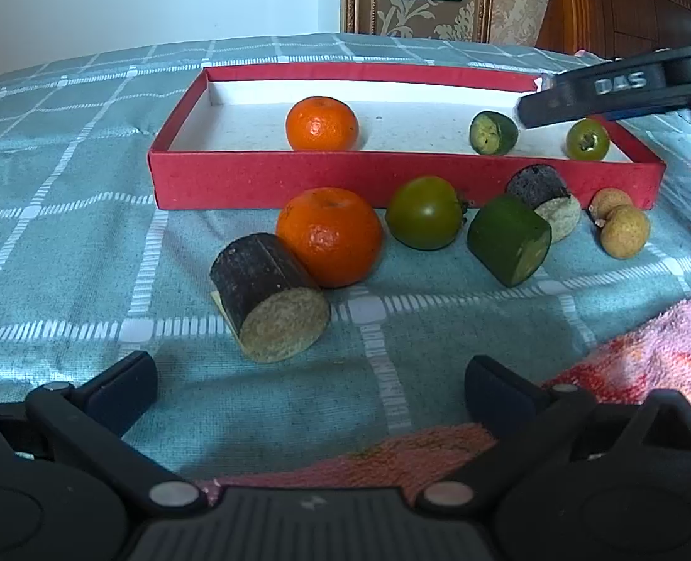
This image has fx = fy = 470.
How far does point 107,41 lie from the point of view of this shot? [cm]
Around 71.1 centimetres.
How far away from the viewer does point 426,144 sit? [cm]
Point 426,144 sits about 31.0 centimetres away.
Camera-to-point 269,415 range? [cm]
I'd estimate 14.1 centimetres.
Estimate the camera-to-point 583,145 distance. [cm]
28.1 centimetres.
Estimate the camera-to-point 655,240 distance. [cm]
Looks like 23.4 centimetres.
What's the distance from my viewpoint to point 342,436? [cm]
I'd estimate 13.7 centimetres.
